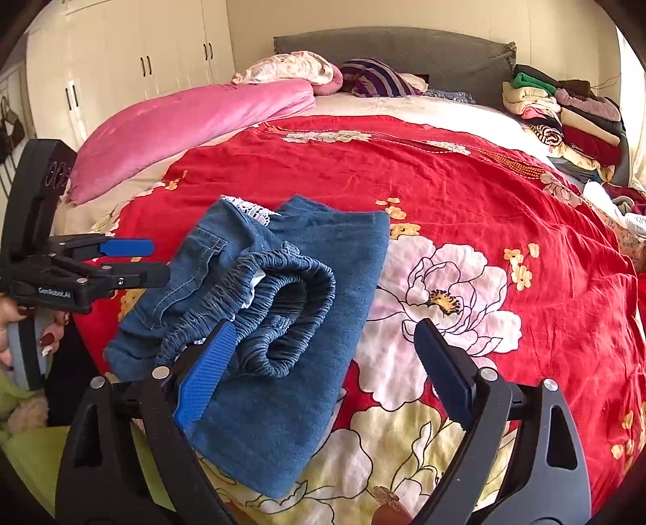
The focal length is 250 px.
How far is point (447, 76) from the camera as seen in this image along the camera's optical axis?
1345 mm

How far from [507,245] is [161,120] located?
950 mm

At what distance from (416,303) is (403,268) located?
0.111ft

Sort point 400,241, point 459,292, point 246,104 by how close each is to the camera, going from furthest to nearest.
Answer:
point 246,104 > point 400,241 > point 459,292

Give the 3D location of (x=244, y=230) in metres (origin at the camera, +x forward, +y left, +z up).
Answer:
(0.194, 0.063, 0.022)

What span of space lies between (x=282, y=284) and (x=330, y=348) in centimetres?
5.1

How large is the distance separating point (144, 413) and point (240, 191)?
1.093 ft

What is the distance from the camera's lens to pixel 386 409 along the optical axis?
0.415 feet

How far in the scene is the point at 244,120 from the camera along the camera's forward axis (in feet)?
2.534

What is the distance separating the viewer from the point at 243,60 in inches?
82.78

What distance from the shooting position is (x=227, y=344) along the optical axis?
3.78 inches

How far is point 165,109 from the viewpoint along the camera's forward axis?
0.637m

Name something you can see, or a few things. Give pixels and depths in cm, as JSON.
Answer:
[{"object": "gathered elastic waistband", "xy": [282, 306], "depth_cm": 15.7}, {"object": "pink quilt", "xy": [194, 120], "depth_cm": 66.4}]

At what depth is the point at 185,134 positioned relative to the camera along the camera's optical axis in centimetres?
65.3

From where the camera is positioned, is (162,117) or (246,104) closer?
(162,117)

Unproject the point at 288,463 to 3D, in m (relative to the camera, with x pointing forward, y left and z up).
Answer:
(0.104, 0.019, -0.115)

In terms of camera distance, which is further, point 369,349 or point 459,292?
point 459,292

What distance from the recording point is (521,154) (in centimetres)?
43.9
